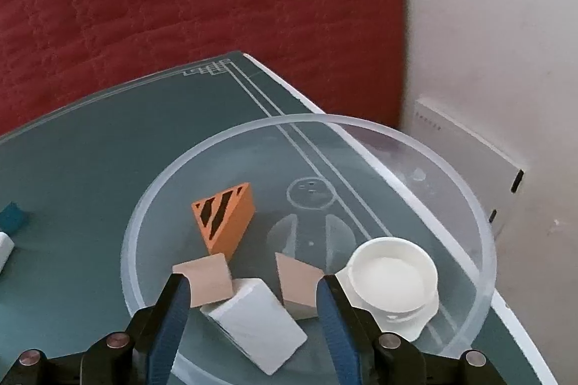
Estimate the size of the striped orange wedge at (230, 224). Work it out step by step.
True size ≈ 3.5 cm
Edges: (218, 193), (238, 243)
Size in the image = sqrt((238 - 218)^2 + (243 - 193)^2) = 54 px
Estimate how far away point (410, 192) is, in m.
0.213
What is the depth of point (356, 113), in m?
0.792
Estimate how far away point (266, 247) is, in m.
0.196
